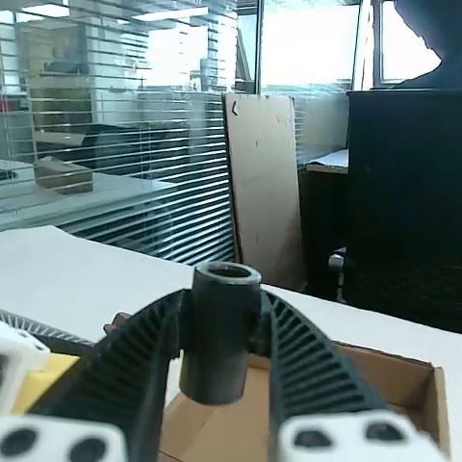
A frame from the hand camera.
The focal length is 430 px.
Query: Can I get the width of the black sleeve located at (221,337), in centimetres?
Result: 1.6
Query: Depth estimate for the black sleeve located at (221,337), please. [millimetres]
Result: 118
